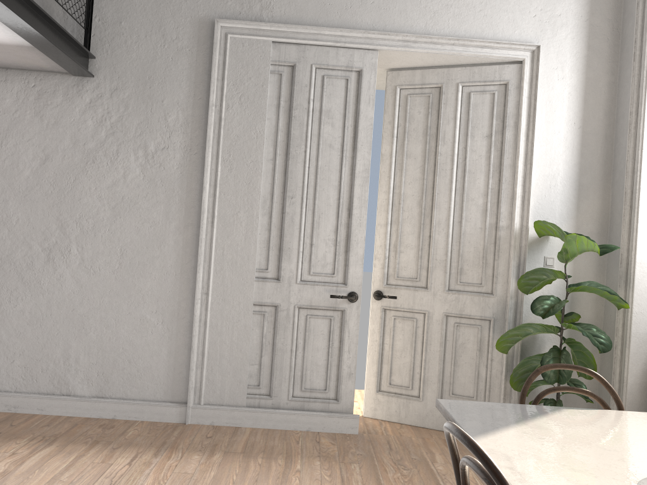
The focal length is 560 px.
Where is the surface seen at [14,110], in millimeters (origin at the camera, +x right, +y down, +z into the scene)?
(-2231, -992, 4051)

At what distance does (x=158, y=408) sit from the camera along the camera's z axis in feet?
13.2

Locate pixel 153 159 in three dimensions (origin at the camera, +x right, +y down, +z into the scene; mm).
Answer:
(-1237, -639, 4070)

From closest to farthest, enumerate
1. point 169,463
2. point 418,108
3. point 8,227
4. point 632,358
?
point 169,463 → point 632,358 → point 8,227 → point 418,108

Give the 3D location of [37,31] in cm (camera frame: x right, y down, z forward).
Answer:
(-164, -124, 321)

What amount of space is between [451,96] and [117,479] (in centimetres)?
346

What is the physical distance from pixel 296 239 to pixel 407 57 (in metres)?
1.63

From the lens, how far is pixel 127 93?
4.07 metres

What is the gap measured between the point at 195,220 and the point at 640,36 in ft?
11.1

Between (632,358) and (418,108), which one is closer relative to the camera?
(632,358)

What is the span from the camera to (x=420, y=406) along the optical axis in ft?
14.2

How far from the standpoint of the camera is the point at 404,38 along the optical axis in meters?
4.09

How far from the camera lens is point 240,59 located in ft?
13.4

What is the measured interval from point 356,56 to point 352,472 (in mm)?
2861

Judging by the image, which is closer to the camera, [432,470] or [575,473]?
[575,473]

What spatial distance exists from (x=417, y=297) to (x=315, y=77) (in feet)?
6.05

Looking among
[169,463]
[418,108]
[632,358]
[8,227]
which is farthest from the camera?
[418,108]

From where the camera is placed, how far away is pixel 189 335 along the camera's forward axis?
13.3 feet

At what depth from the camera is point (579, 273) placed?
414 cm

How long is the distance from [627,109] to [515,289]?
1.51 meters

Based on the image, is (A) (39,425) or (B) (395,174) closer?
(A) (39,425)

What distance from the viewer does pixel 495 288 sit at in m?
4.16

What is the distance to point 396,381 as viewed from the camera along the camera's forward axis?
444 cm
